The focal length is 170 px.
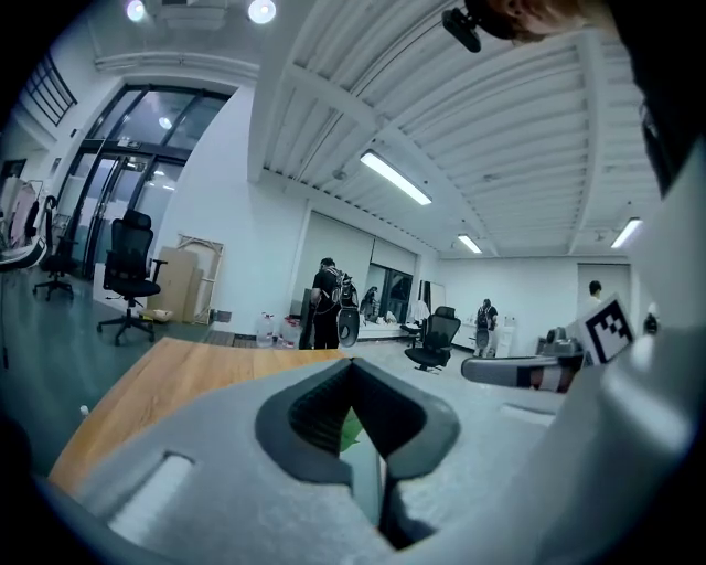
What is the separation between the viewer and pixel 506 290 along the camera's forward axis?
3.522m

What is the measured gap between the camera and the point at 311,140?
175.0 cm

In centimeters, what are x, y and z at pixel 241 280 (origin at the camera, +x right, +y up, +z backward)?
(-179.6, -0.6, -236.7)

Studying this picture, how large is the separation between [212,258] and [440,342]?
3602 millimetres

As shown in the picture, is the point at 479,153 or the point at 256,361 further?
the point at 479,153

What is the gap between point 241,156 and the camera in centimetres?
211.2

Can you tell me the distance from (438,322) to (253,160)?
3.614 metres

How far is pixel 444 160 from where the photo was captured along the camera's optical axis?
1.663 meters

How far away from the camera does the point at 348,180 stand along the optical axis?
2.536 meters

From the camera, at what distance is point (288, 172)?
248.9cm

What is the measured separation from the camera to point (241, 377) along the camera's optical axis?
1.726 feet

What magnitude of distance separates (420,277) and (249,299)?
176.70 inches

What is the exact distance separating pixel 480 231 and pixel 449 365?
2.770 metres

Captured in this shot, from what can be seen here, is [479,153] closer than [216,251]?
Yes

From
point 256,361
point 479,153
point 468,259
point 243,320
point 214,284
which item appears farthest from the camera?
point 468,259

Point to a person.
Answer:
[325,305]

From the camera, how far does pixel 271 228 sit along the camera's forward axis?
2.599m

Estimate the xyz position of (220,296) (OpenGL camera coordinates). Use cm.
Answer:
(-207.5, -24.7, -218.1)
